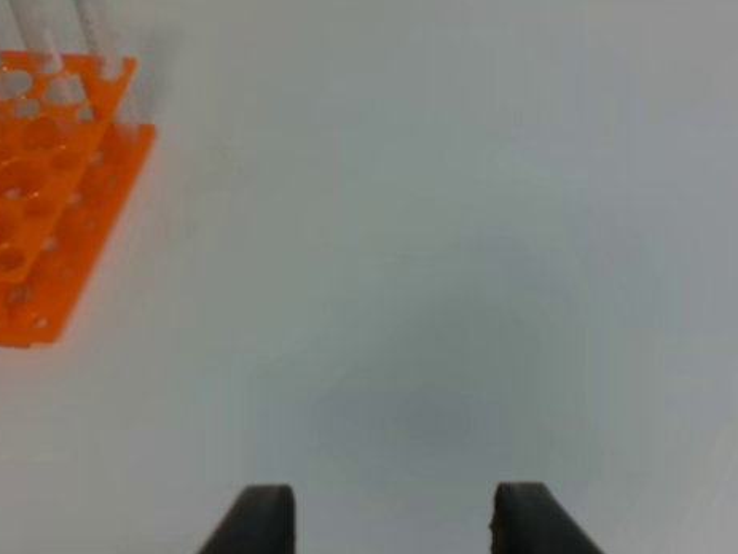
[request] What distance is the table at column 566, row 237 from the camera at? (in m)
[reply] 0.510
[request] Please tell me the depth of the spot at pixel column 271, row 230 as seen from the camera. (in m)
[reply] 0.521
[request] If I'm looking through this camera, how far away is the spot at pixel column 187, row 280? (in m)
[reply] 0.497
